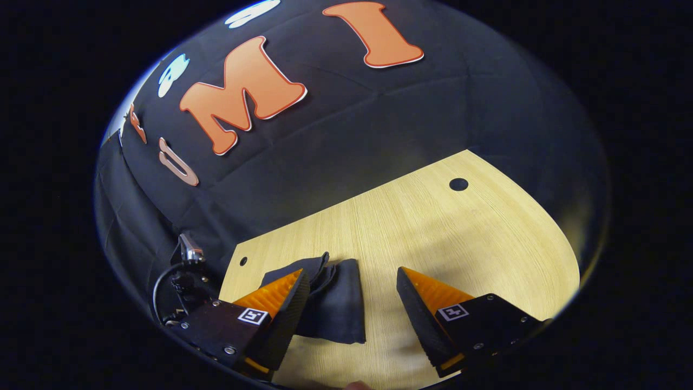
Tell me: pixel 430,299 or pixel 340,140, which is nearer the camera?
Closer: pixel 430,299
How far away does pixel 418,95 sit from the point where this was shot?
34.7 centimetres or so.
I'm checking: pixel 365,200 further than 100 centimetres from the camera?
No.
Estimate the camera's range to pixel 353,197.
Depth: 61.5 centimetres.
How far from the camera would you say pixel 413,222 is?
Approximately 40.6 centimetres.
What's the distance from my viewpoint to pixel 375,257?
Close to 37.7 centimetres.
